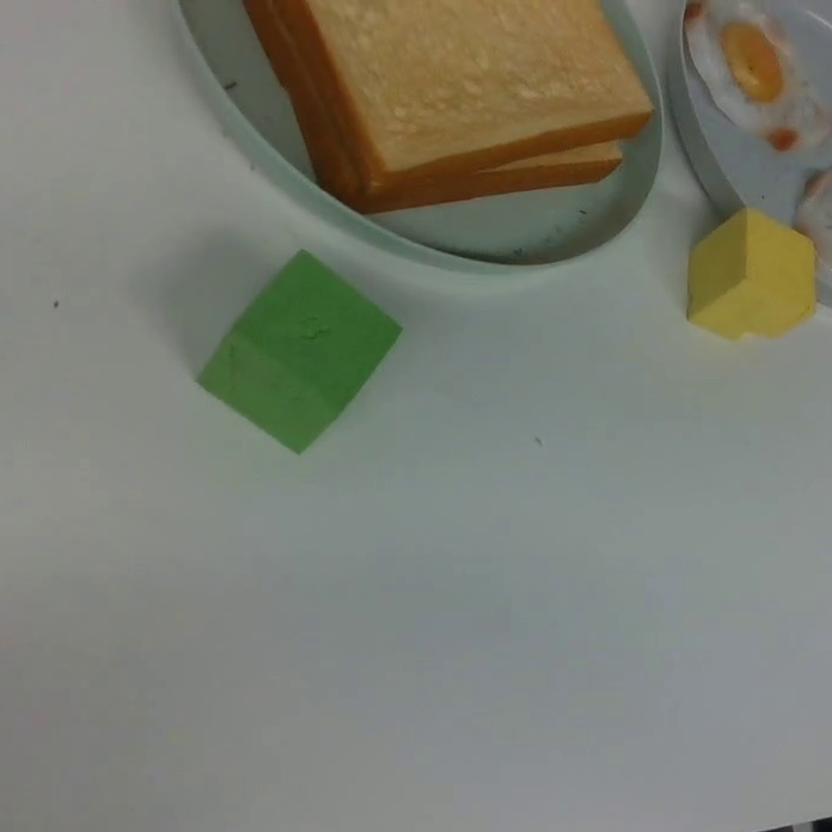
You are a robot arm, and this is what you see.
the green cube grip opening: 0.036 m
